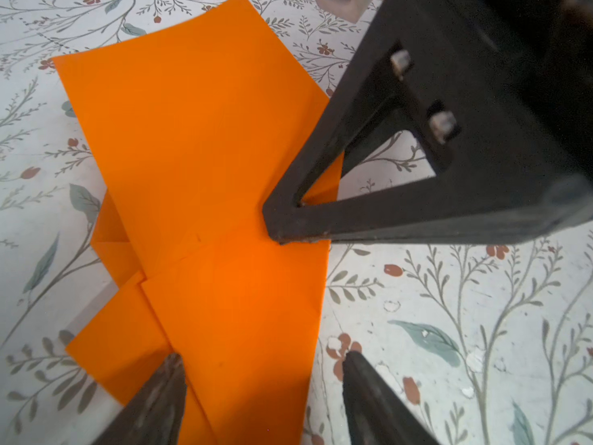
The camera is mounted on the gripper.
Q: camera to the paper at column 204, row 149 distance pls
A: 11.0 cm.
Q: camera to point column 5, row 254 distance pls
A: 11.8 cm.
Q: camera to point column 538, row 364 distance pls
A: 13.7 cm.
Q: camera to point column 415, row 76 distance pls
A: 7.1 cm.
Q: camera to point column 445, row 252 distance pls
A: 15.5 cm.
